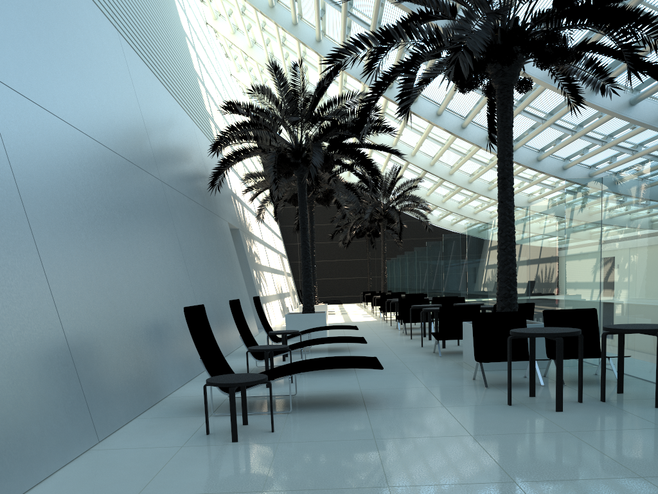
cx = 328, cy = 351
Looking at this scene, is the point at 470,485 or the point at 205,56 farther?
the point at 205,56

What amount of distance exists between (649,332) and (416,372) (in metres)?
3.33

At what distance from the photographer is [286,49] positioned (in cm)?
2207

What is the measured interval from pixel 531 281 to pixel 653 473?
7497 mm

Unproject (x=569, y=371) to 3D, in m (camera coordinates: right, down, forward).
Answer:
(3.33, 0.28, 7.75)

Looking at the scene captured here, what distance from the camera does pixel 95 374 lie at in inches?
208

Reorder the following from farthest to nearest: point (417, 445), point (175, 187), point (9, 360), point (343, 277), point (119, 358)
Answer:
point (343, 277), point (175, 187), point (119, 358), point (417, 445), point (9, 360)

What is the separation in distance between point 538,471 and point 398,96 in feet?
17.0

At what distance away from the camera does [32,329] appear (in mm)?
4406

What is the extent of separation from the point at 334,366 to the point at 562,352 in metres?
2.25

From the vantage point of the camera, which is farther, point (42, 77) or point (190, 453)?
point (42, 77)

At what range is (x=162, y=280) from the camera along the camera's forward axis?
26.8 ft

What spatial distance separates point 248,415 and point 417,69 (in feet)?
16.5

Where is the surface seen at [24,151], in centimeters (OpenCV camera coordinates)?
(-274, -180, 504)

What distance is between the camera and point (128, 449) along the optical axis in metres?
4.74

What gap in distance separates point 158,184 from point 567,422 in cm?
745

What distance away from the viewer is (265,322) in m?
11.4

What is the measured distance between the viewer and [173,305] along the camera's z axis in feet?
27.5

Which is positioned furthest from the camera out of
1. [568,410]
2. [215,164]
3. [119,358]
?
[215,164]

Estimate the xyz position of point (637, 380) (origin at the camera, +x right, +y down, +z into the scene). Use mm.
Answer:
(3803, 358, 6900)

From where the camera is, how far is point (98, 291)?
19.2 ft

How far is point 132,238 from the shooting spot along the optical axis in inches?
290

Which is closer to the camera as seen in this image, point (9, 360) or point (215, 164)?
point (9, 360)
